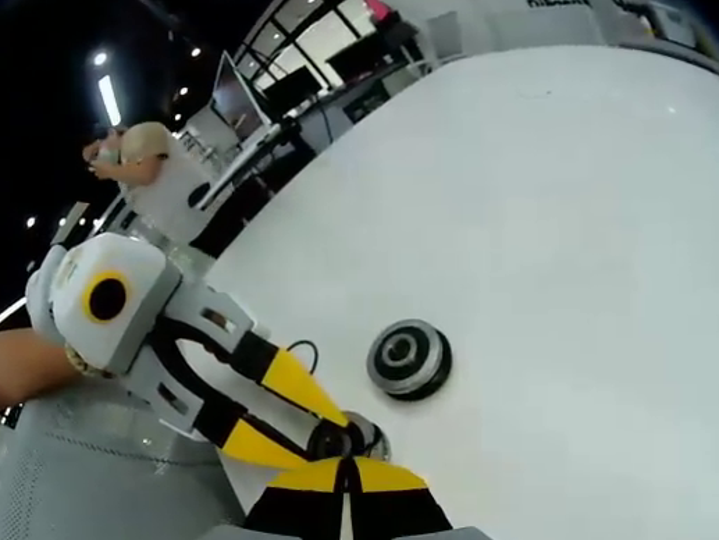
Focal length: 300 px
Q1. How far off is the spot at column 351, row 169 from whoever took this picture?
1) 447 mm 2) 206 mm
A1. 1

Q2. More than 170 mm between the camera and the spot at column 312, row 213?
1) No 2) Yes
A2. 2

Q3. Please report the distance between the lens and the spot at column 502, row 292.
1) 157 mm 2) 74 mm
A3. 1

